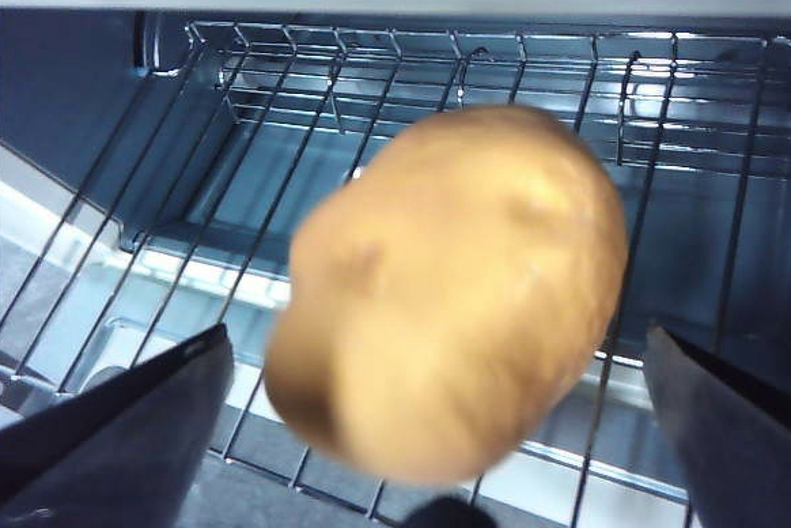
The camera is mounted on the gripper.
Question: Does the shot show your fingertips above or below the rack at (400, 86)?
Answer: below

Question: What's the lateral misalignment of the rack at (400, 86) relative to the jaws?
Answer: 1.7 centimeters to the left

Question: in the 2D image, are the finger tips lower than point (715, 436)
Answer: no

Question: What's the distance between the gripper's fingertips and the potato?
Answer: 3.8 centimeters

